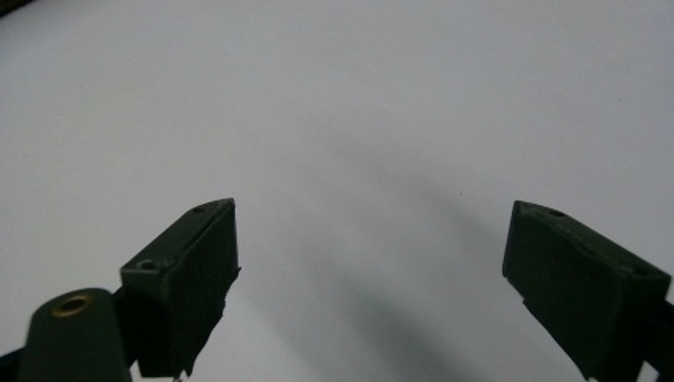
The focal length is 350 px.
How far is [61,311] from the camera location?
6.0 cm

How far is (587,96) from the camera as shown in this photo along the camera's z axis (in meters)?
0.203

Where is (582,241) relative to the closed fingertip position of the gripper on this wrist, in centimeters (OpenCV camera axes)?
(4.3, 0.4, -4.0)

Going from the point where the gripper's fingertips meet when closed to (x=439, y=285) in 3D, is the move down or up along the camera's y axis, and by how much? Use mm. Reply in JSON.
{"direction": "down", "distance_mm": 36}

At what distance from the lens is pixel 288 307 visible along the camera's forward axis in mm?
156

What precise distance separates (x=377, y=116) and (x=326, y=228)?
78 mm

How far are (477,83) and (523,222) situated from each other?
0.154 metres

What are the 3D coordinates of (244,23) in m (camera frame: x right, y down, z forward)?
(-0.071, -0.129, 0.265)

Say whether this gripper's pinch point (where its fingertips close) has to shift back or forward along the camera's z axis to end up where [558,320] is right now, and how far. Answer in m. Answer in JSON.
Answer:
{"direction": "back", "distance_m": 0.035}

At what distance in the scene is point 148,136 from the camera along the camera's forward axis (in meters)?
0.216

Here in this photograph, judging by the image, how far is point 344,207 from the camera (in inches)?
7.05

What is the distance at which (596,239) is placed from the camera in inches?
2.86

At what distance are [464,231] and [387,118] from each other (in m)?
0.081

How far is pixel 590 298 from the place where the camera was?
0.226ft

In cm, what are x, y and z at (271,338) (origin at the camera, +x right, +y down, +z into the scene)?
(-2.8, 6.4, 15.0)

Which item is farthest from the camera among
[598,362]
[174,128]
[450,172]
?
[174,128]

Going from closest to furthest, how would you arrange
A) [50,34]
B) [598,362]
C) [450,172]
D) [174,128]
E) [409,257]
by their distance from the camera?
1. [598,362]
2. [409,257]
3. [450,172]
4. [174,128]
5. [50,34]

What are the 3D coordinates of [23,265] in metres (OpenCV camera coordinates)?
(-0.162, 0.038, 0.177)

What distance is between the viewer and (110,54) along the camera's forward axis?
26.0 cm

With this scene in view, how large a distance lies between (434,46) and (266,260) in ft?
0.591

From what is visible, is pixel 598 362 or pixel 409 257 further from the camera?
pixel 409 257

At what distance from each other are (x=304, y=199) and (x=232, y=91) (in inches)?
3.89

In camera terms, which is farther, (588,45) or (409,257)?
(588,45)

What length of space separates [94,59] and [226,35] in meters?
0.101

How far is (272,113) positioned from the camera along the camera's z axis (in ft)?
0.710

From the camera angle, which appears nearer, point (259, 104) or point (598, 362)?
point (598, 362)

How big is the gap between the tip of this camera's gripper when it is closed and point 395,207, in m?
0.068
